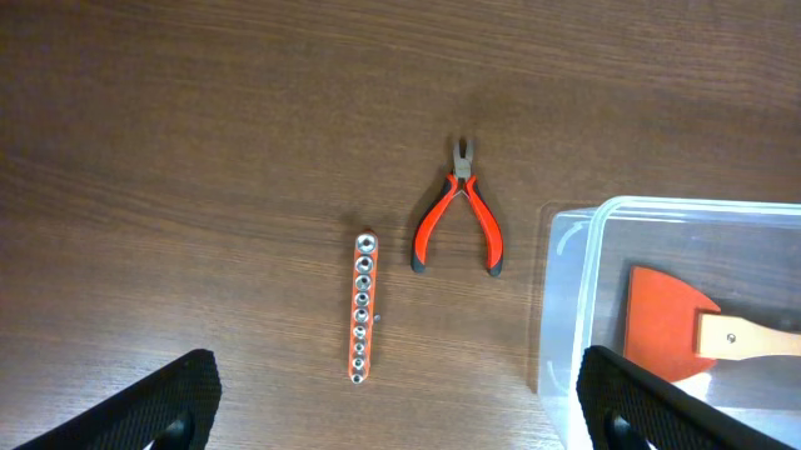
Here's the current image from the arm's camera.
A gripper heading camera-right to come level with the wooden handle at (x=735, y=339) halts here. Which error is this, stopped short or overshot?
stopped short

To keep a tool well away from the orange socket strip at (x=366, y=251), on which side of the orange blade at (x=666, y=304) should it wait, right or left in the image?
right

